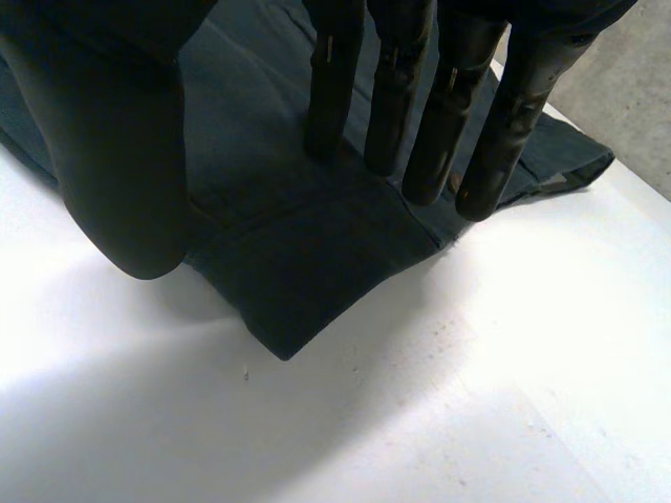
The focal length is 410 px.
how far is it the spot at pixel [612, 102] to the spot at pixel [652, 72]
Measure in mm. Around 52 mm.
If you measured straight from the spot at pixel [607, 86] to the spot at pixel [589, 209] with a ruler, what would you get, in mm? About 282 mm.
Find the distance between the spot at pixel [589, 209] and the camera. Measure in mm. That's 415 mm.
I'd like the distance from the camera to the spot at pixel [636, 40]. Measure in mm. Its depth is about 547 mm.
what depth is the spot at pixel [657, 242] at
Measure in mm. It's about 437 mm away.
